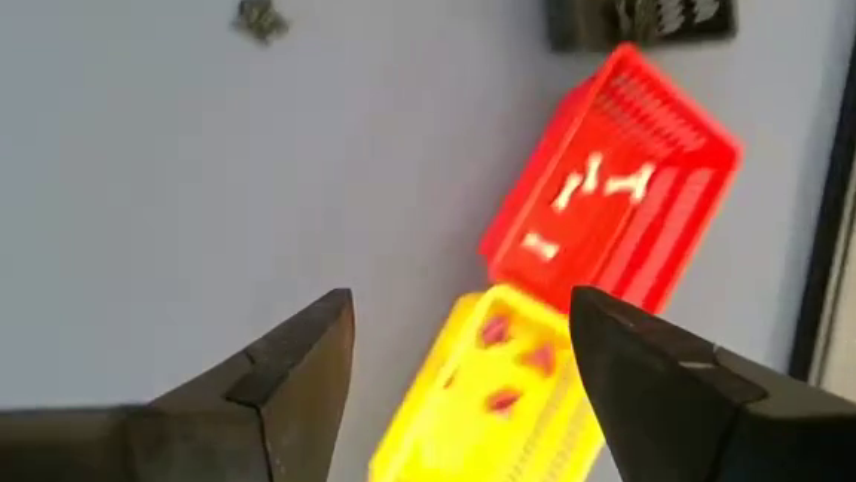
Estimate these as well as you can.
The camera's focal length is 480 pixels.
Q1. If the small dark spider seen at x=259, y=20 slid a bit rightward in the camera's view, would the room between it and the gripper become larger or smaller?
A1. smaller

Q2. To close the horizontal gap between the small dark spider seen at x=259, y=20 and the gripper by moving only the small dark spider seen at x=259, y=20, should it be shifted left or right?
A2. right

